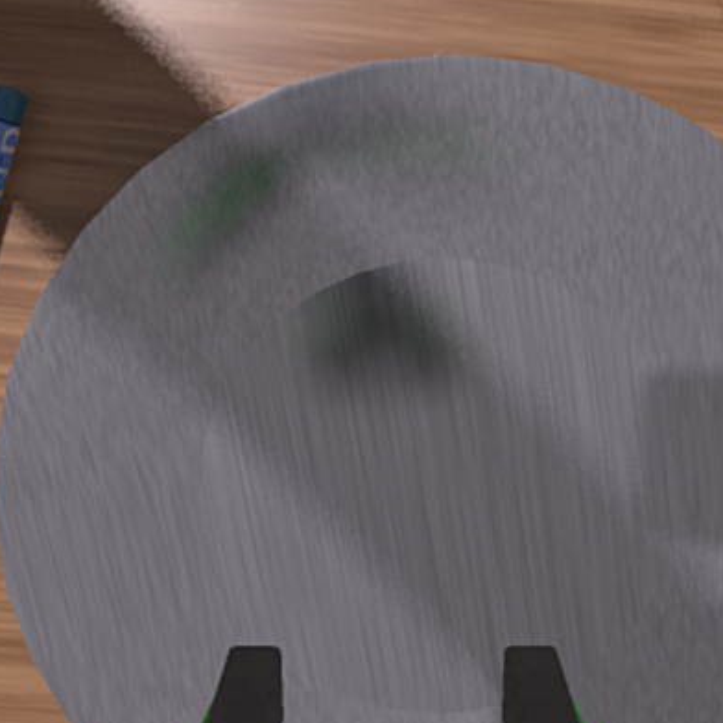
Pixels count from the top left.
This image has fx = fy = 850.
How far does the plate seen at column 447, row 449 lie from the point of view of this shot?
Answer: Close to 25.0 cm.
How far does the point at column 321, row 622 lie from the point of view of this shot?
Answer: Close to 26.5 cm.
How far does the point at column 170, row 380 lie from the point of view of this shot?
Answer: Close to 24.2 cm.
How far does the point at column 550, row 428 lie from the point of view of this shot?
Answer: Close to 24.8 cm.
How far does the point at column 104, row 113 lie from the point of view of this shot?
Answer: Close to 23.3 cm.
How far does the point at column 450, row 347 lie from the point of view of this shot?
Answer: Close to 24.3 cm.
